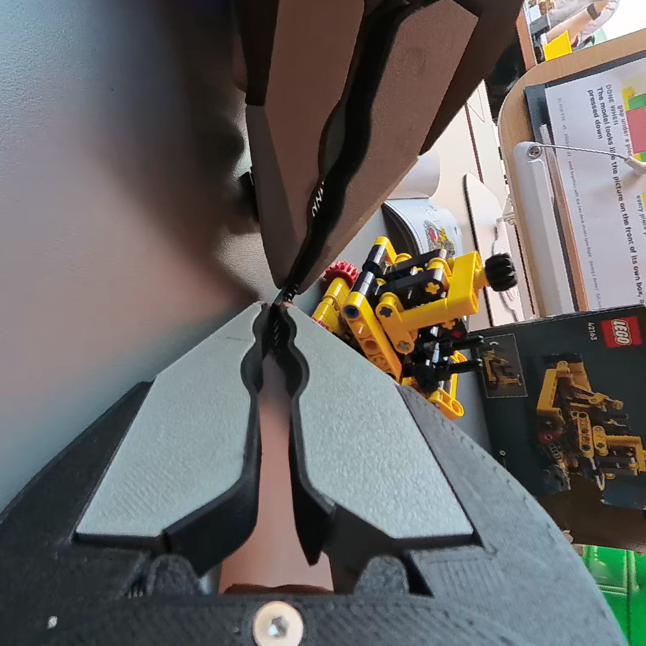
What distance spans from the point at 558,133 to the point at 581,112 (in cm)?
2.4

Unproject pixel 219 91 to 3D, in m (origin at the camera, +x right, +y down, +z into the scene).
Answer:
(-0.044, -0.094, 0.171)

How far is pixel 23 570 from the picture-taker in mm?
52

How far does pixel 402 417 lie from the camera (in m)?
0.09

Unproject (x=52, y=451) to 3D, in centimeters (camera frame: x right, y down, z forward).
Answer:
(-6.6, 3.2, 9.1)

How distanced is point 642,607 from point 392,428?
1.081ft

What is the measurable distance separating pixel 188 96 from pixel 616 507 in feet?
1.23

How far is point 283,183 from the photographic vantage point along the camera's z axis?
0.447 ft

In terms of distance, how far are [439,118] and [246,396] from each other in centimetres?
11.6

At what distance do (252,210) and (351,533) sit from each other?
0.14 metres

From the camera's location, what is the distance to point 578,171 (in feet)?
1.28

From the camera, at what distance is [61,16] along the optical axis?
0.12 metres

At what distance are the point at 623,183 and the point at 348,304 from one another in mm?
360

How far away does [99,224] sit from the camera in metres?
0.11

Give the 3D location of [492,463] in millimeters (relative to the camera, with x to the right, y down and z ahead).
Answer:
(31, 27, 80)

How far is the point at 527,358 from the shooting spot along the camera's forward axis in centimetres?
35.5

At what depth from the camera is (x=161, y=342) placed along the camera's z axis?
0.12m

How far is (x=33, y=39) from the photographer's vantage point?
10.9 cm
